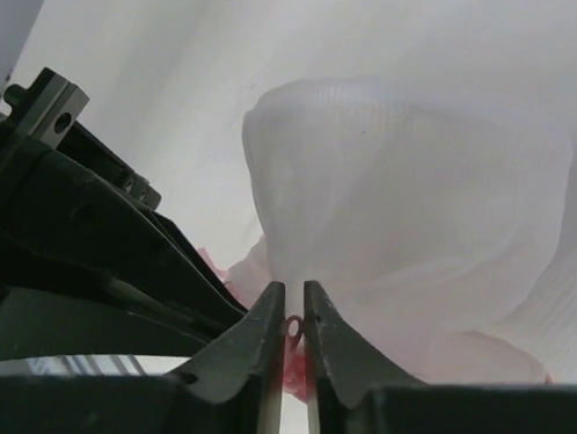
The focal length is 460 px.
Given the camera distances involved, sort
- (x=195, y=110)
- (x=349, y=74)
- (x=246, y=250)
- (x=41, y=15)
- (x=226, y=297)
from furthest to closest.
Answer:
(x=41, y=15)
(x=195, y=110)
(x=246, y=250)
(x=349, y=74)
(x=226, y=297)

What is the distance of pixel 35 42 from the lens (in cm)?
57.0

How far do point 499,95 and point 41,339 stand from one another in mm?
272

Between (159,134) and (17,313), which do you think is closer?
(17,313)

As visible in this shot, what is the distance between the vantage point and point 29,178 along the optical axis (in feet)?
0.35

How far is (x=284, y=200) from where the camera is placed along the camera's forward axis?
0.600 ft

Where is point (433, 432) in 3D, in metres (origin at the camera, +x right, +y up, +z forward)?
(0.010, -0.015, 0.031)

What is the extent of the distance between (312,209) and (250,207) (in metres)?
0.20

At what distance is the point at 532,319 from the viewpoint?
10.24 inches

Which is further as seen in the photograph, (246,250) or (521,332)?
(246,250)

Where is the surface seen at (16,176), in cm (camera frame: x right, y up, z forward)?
(-6.2, 0.9, 10.5)

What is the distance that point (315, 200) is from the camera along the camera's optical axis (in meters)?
0.18

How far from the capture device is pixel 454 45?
0.29 m

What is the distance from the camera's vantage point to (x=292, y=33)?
14.36 inches

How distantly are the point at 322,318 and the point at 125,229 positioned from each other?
0.06 m

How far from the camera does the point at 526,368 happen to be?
0.844 feet

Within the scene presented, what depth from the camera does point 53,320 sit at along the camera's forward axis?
0.392ft

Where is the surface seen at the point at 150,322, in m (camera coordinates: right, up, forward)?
(-0.045, -0.034, 0.147)

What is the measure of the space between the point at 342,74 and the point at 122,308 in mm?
256

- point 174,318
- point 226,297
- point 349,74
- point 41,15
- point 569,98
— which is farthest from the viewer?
point 41,15

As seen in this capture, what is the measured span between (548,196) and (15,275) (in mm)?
254

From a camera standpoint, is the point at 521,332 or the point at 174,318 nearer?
the point at 174,318

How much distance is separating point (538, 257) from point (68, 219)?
0.790 feet
